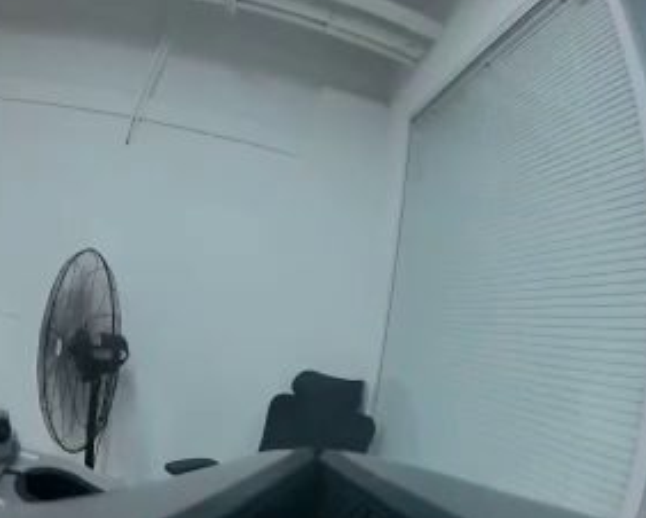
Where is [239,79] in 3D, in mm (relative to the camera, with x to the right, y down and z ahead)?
(-458, -1000, 1783)

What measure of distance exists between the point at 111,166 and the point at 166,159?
282 millimetres

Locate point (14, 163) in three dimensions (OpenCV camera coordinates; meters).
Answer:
(-1.588, -0.518, 1.415)

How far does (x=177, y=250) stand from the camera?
1.574 meters

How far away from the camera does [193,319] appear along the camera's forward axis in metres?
1.546

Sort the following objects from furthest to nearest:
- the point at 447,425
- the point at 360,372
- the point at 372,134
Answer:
1. the point at 372,134
2. the point at 360,372
3. the point at 447,425

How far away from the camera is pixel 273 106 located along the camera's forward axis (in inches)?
71.05

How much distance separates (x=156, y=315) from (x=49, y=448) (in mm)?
878

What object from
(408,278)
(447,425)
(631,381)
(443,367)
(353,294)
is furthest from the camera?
(353,294)

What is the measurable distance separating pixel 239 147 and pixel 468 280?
50.77 inches

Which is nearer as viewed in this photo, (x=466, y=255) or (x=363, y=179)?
(x=466, y=255)

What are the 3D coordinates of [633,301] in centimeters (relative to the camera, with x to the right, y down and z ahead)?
(59.6, 7.2, 53.0)

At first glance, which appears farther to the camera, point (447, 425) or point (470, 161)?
point (470, 161)

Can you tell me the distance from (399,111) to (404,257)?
883mm

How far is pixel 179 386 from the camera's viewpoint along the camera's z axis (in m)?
1.483

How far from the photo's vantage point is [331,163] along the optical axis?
1.828 metres

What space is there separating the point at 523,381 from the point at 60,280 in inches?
69.64

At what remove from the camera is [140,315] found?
1.488 m

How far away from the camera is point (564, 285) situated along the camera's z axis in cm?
69.9

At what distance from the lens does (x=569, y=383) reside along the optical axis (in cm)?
62.0

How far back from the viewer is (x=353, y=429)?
1336 mm

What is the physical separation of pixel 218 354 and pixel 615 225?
1.548 meters

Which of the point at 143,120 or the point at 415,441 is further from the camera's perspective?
the point at 143,120
